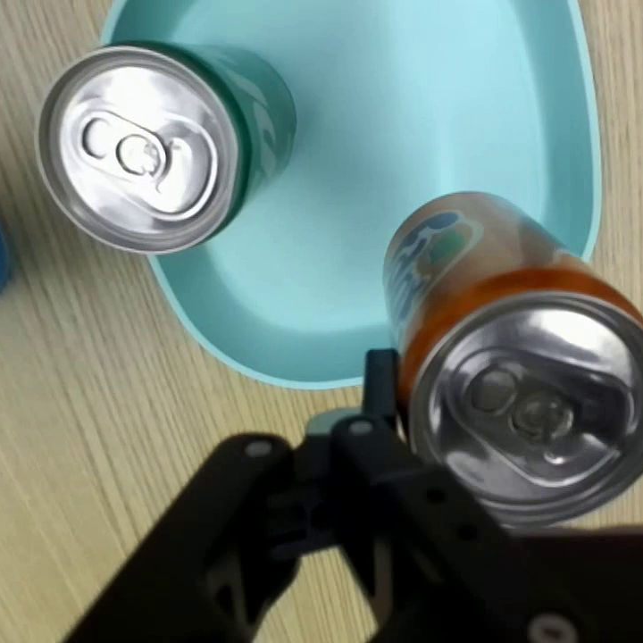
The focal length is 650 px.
### How wide do my fingers need to spread to hold the silver can lid @ x=139, y=139?
A. 5.2 centimeters
B. 2.7 centimeters
A. 5.2 centimeters

### For this image, determine the depth of the teal plate @ x=441, y=86.
A. 60.3 centimeters
B. 132.2 centimeters
C. 27.5 centimeters
D. 290.1 centimeters
C. 27.5 centimeters

### Any idea how far the silver can lid @ x=139, y=139 is from the teal plate @ x=441, y=86?
A. 14.4 centimeters
B. 10.1 centimeters
A. 14.4 centimeters

